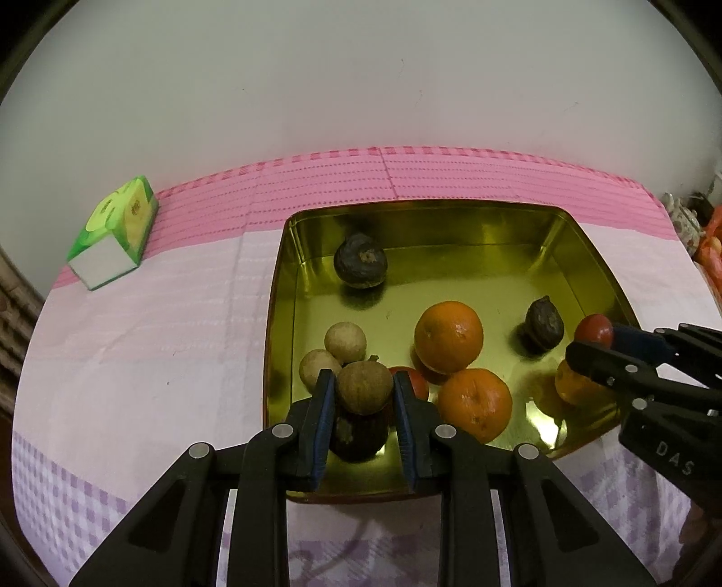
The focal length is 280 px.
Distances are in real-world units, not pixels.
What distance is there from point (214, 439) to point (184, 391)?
1.72 inches

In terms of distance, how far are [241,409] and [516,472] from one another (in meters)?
0.16

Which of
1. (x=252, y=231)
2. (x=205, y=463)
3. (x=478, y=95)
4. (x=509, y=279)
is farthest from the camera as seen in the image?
(x=478, y=95)

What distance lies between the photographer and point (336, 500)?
8.8 centimetres

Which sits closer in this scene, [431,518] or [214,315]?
[431,518]

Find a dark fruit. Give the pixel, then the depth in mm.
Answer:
(358,436), 124 mm

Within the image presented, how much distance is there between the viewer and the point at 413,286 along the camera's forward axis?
0.674 ft

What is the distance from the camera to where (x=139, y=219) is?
9.67 inches

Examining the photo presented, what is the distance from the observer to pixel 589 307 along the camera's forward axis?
0.572 feet

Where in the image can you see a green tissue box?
(114, 233)

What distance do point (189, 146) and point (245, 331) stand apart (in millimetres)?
311

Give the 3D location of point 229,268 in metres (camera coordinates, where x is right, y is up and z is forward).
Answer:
(-0.118, 0.032, 0.225)

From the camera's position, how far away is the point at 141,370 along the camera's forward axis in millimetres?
169

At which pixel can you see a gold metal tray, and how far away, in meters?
[586, 253], 0.168 meters

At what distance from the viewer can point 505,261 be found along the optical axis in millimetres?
217

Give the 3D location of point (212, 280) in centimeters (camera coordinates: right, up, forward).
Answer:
(-13.2, 2.2, 21.8)

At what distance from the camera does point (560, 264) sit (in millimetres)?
206

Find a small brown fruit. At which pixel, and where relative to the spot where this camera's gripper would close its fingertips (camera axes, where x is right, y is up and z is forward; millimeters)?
[364,386], offset (1, 2, -21)

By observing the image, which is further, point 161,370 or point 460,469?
point 161,370

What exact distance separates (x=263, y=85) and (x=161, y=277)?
260 mm

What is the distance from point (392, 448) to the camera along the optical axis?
0.14 meters
